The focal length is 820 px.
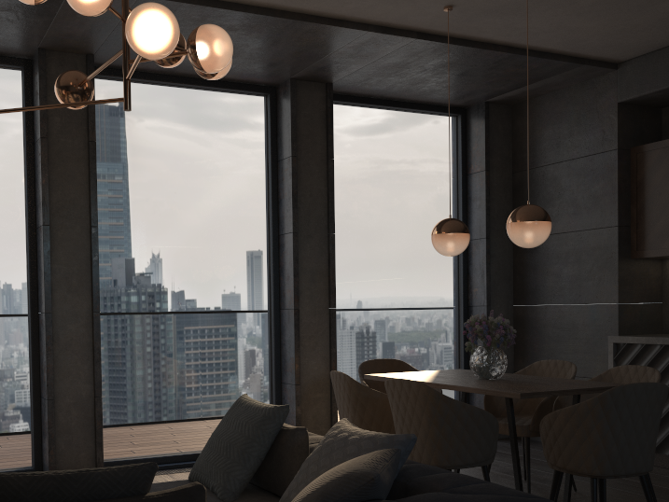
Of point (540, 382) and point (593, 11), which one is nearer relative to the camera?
point (540, 382)

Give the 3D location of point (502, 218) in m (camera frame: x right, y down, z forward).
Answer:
(1.50, -0.28, 7.59)

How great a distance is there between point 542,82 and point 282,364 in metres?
3.12

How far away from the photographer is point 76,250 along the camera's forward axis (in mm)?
5708

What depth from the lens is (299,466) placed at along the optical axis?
3.46 metres

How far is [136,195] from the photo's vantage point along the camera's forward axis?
6.23 meters

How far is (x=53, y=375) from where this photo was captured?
556cm

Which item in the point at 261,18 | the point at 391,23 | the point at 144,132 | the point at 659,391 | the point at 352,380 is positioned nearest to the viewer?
the point at 659,391

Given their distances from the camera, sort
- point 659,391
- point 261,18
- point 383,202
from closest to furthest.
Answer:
point 659,391 → point 261,18 → point 383,202

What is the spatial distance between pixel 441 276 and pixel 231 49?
177 inches

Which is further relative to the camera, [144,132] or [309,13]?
[144,132]

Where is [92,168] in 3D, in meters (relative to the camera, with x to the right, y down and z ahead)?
(-1.70, -0.58, 5.78)

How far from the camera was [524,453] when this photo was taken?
5540mm

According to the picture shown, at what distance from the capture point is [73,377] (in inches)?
221

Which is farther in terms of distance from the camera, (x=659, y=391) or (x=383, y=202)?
(x=383, y=202)

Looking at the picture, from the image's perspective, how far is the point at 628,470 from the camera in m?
3.84

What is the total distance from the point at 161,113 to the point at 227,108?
55 centimetres

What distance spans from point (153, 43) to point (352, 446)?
1614 millimetres

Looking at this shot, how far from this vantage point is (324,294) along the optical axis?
665cm

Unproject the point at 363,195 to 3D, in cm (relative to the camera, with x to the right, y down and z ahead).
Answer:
(24, -47, 721)

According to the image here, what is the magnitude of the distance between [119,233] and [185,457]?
1.79m

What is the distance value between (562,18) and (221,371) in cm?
350

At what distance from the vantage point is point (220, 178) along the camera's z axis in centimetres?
657
